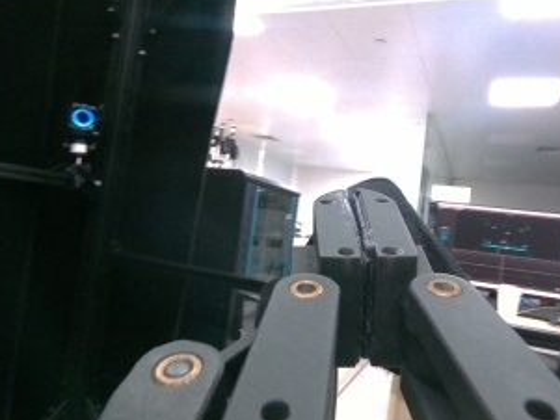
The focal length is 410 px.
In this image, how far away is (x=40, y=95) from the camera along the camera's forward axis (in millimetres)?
1255

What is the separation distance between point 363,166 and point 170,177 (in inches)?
160.47

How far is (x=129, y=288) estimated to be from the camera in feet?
4.76

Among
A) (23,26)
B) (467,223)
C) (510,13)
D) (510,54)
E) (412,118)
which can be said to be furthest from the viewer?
(412,118)

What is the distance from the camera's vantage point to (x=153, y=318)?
141.1 centimetres

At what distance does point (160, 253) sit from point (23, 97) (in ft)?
1.97

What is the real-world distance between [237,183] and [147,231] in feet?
1.14

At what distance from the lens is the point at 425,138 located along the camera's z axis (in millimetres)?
4826

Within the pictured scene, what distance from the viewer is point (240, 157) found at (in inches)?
227.75

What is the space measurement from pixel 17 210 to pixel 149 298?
469 millimetres

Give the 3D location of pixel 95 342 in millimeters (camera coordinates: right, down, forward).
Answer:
(-631, 460, 1465)

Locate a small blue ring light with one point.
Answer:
(80, 118)

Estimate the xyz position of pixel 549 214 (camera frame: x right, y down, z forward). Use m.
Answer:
(1.090, 0.019, 1.529)

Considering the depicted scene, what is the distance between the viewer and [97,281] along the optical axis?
56.40 inches

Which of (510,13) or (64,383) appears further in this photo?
(510,13)

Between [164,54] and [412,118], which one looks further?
[412,118]

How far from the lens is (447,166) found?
5425 mm

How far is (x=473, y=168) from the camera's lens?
523.9cm
